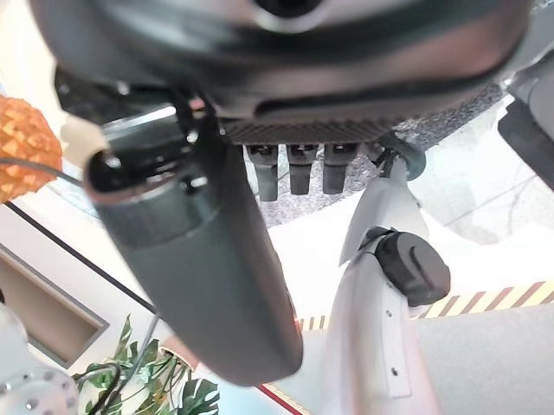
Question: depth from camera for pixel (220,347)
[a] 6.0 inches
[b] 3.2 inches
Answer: b

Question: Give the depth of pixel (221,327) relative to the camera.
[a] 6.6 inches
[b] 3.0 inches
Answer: b

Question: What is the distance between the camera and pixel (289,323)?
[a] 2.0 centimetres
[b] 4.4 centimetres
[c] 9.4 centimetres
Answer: c

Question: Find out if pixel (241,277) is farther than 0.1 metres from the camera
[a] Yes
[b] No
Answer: b

